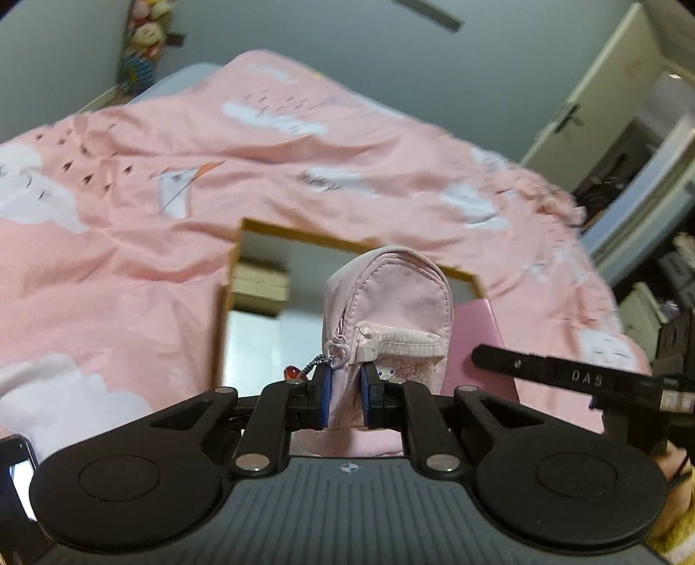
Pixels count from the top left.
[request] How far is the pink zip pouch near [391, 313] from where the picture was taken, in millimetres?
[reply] I'd estimate 160 mm.
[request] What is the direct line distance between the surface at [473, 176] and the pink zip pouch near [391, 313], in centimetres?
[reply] It comes to 81.8 cm.
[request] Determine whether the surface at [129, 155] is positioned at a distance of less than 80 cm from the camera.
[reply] yes
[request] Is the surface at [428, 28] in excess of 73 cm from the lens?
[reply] yes
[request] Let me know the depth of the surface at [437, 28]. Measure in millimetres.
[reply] Around 1364 mm.
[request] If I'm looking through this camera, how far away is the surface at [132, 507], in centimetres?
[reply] I'd say 3.9 cm.
